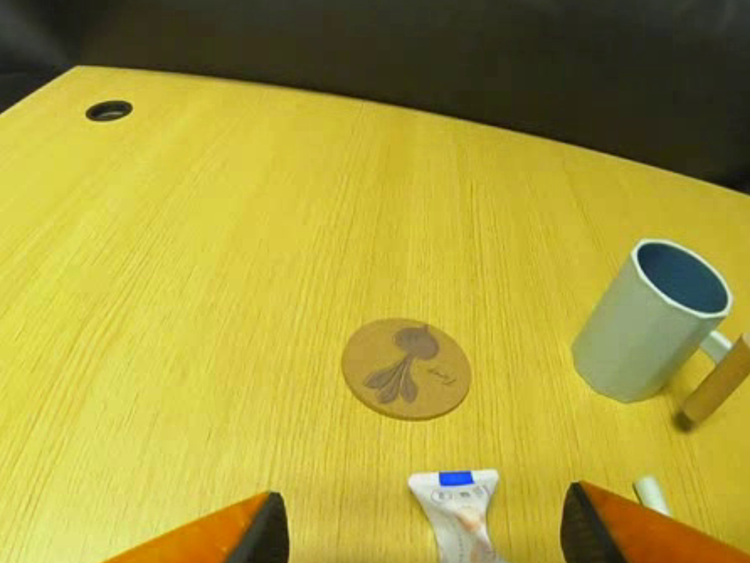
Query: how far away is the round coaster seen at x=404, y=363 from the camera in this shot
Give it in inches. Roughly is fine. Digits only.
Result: 14
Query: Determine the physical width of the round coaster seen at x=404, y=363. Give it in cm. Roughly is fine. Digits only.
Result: 8
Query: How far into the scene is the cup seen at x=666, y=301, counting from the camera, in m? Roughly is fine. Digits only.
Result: 0.30
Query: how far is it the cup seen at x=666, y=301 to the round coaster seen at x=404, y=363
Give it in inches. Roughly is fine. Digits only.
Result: 7
